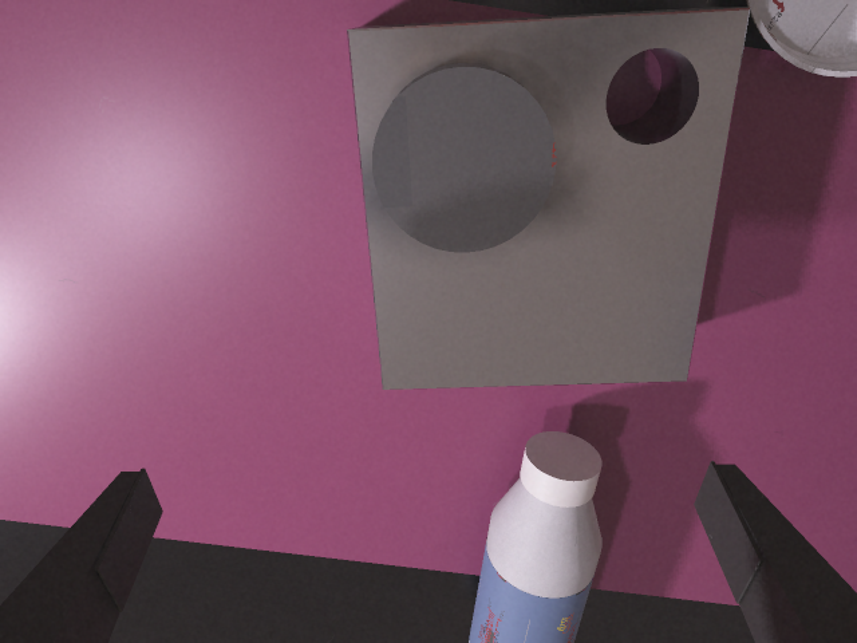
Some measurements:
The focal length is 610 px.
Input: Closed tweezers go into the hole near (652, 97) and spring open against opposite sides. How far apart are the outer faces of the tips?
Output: About 2.6 cm
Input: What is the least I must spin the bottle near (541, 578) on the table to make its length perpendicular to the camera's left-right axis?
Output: About 2 degrees
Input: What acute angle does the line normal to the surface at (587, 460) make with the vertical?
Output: About 90 degrees
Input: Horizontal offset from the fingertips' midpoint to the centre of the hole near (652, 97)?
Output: About 8.4 cm
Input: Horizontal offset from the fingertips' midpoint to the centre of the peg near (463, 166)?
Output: About 4.2 cm
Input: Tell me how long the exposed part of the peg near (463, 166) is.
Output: About 1.2 cm
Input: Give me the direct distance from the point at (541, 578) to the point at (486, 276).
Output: About 12.5 cm
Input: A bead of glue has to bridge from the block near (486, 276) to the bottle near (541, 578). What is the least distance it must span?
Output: About 3.7 cm
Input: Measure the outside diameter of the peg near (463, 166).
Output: About 5.1 cm
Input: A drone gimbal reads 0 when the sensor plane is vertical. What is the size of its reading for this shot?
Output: About 63 degrees
